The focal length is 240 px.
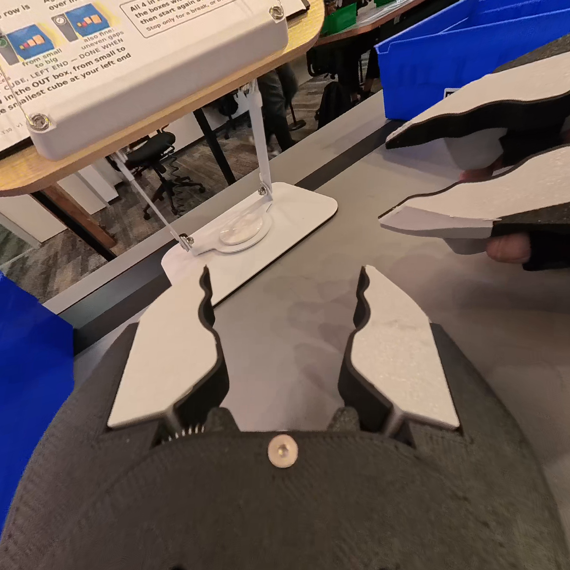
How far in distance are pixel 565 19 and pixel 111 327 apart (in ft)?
1.768

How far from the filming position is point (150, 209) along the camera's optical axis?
8.623 feet

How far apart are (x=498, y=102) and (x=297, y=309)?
0.590 feet

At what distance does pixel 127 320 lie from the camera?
28.8cm

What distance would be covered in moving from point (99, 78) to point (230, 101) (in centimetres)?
433.5

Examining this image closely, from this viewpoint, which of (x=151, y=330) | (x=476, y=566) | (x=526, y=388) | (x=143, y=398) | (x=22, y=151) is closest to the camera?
(x=476, y=566)

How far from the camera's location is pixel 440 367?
0.231ft

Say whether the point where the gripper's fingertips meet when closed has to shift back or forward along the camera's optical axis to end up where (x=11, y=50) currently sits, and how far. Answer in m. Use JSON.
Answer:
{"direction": "forward", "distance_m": 0.024}

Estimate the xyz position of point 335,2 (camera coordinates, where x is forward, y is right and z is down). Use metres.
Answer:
(1.926, 0.408, -2.278)

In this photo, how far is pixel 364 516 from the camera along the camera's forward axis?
1.61 inches

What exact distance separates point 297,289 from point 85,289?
35.3 cm

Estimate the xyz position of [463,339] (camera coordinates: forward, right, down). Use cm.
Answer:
(16.0, 11.9, 3.6)

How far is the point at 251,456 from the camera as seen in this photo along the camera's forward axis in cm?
4.8

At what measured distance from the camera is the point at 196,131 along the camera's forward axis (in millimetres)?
3840

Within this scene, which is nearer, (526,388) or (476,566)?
(476,566)

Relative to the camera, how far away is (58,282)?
214.6 cm

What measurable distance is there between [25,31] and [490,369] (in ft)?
1.267

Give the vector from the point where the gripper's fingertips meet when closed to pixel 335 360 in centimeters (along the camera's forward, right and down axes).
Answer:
(3.5, 3.8, 6.7)

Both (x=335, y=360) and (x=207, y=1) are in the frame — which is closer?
(x=335, y=360)

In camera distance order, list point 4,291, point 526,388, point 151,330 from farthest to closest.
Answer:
point 4,291 > point 526,388 > point 151,330

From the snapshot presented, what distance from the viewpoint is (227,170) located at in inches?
71.16

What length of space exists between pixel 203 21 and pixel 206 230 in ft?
0.726

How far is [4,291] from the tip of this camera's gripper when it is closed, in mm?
296

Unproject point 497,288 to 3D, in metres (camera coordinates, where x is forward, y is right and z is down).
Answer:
(0.174, 0.155, 0.002)

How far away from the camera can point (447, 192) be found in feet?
0.403

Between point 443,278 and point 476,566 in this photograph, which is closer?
point 476,566

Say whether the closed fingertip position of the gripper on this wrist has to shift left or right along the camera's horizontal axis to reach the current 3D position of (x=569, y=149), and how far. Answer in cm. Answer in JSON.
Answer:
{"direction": "right", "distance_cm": 11.9}
